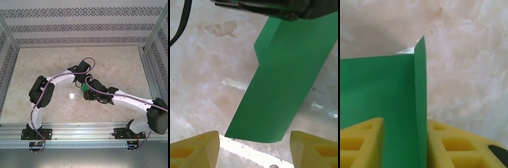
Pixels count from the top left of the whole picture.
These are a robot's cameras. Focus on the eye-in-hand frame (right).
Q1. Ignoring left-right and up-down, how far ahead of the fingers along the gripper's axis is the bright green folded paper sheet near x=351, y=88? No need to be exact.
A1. 4 cm.

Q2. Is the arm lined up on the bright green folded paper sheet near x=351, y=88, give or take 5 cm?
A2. Yes.

